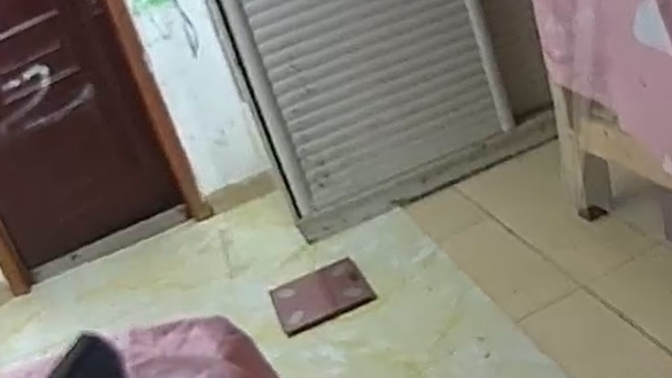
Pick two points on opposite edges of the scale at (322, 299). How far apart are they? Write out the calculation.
Actual size ≈ 26.4 cm
Edges: (277, 315), (364, 277)
Size in pixels = √((364 - 277)² + (315 - 277)²) = 95 px
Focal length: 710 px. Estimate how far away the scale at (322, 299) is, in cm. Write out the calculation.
Depth = focal length × actual size / size in pixels = 710 × 26.4 / 95 = 197.3 cm
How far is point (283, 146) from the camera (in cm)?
212.3
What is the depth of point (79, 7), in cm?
245.7
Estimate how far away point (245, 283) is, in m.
2.11
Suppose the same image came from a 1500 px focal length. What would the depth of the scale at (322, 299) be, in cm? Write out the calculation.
Depth = focal length × actual size / size in pixels = 1500 × 26.4 / 95 = 416.8 cm
